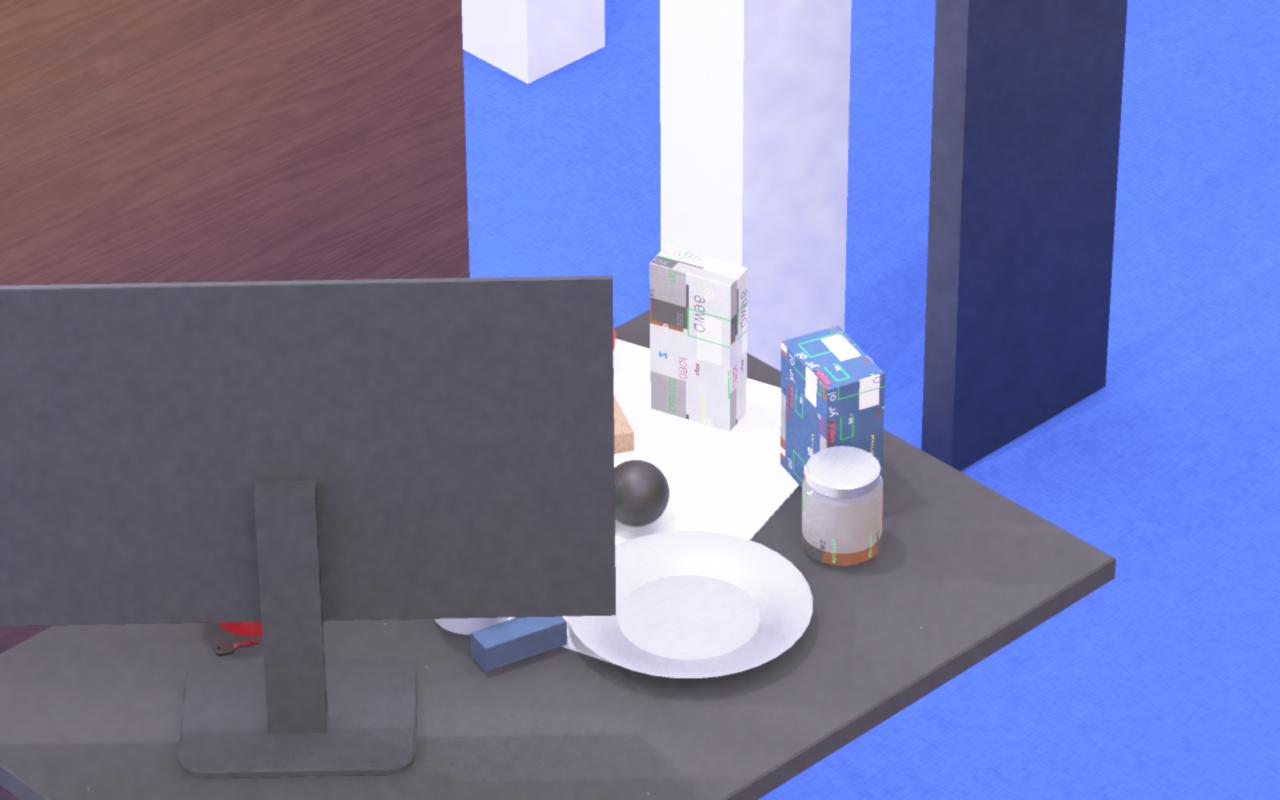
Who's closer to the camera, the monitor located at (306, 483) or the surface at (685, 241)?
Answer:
The monitor located at (306, 483)
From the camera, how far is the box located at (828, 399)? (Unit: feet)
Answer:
15.8ft
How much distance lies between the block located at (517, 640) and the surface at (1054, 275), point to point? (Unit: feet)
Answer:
5.7ft
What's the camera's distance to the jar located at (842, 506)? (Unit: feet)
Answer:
15.7ft
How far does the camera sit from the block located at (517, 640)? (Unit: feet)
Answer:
15.4ft
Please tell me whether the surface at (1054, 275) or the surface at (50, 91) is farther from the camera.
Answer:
The surface at (1054, 275)
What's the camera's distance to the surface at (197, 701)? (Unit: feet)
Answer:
15.2ft
